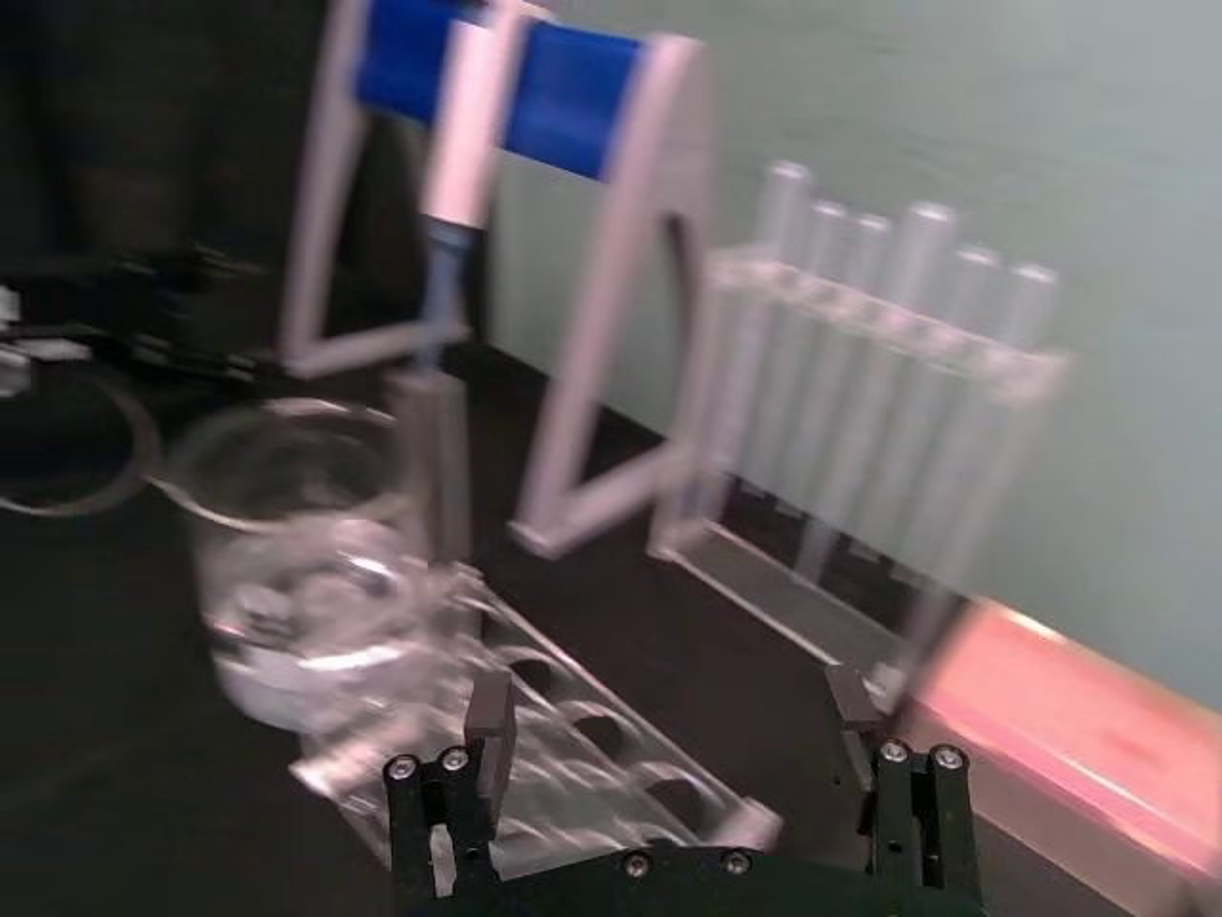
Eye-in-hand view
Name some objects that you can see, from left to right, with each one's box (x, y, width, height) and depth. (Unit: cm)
1. glass beaker: [162, 399, 273, 331], 29.2 cm
2. blue white pipette stand: [279, 0, 433, 556], 36.4 cm
3. white pipette: [418, 0, 130, 369], 39.3 cm
4. clear test tube: [699, 162, 112, 356], 37.6 cm
5. clear test tube: [794, 203, 161, 380], 30.6 cm
6. pink box: [907, 602, 315, 311], 29.8 cm

